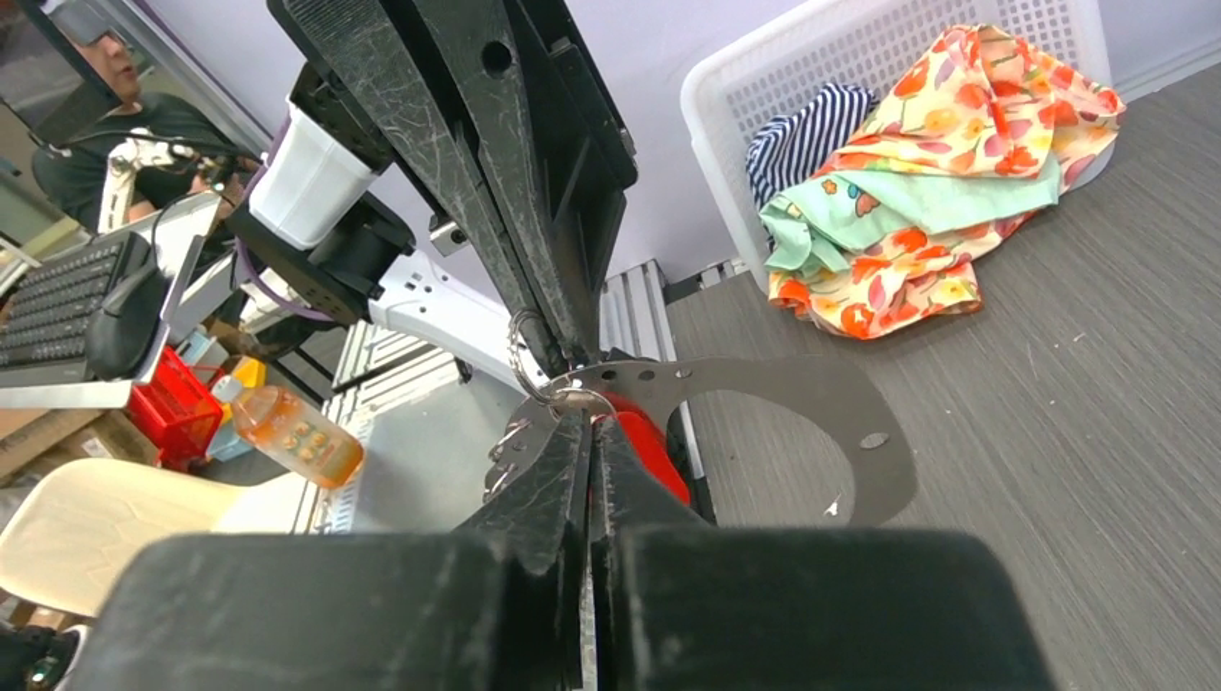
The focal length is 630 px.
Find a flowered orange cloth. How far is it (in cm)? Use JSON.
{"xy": [989, 108], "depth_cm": 54.0}
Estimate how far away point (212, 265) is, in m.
0.67
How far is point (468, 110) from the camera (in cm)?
16.0
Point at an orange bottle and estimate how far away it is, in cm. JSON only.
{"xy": [281, 425], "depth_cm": 76.1}
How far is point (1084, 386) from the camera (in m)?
0.48
